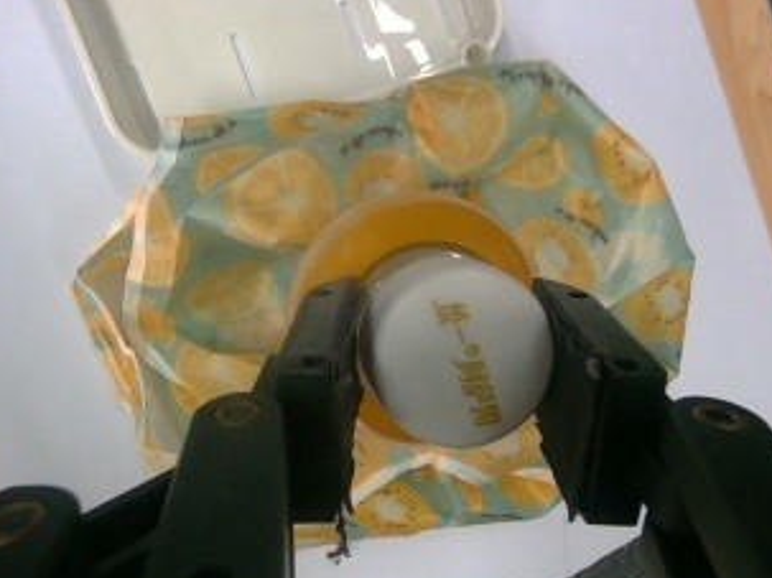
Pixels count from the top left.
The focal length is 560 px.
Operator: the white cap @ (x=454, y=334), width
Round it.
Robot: Close to 3 centimetres.
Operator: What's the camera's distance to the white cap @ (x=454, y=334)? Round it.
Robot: About 9 centimetres.
